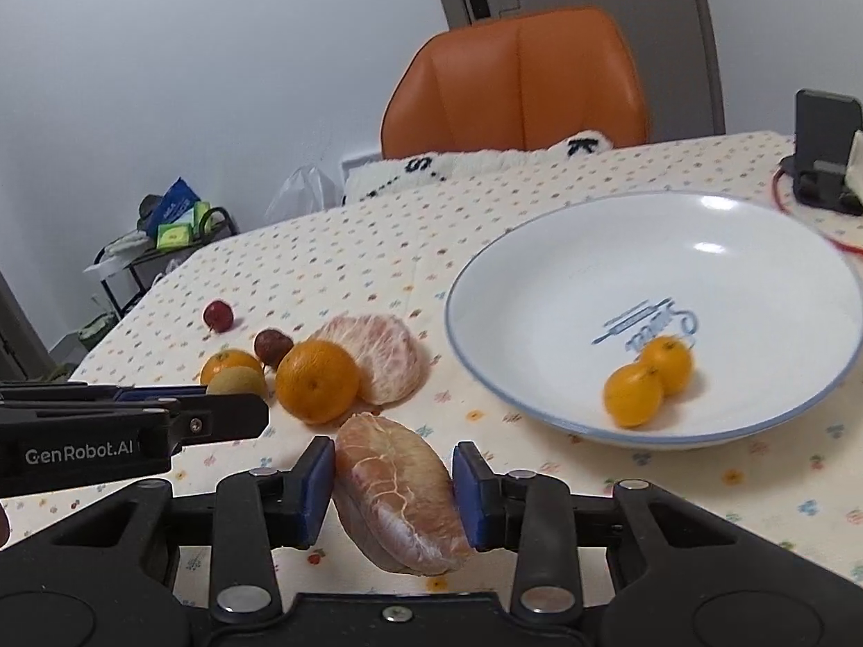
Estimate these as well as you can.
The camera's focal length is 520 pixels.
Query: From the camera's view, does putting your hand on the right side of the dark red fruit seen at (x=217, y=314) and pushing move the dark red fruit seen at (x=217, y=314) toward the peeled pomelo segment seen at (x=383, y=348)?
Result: no
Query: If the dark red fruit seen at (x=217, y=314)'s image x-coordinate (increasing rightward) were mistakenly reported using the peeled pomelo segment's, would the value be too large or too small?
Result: too large
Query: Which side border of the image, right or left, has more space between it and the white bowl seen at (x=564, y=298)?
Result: left
